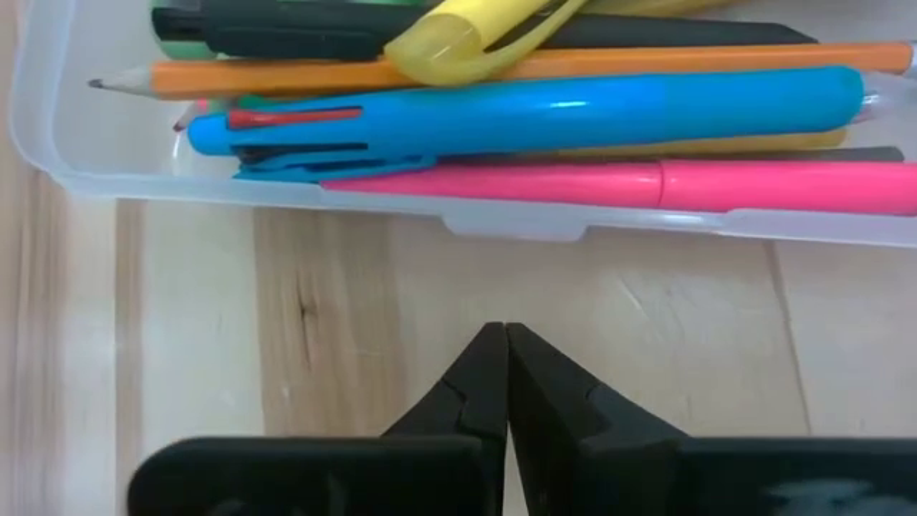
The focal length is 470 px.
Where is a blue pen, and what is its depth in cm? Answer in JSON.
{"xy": [409, 126], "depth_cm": 9.1}
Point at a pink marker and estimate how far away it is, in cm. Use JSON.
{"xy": [669, 185], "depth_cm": 9.6}
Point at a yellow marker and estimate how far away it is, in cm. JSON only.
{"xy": [437, 55], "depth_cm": 8.6}
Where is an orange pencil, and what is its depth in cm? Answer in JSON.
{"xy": [596, 63], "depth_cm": 9.3}
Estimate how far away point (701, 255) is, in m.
0.112
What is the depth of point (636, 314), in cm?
11.3
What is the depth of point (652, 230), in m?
0.114
